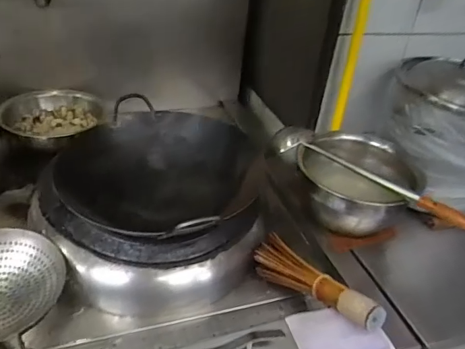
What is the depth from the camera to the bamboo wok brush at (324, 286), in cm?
85.4
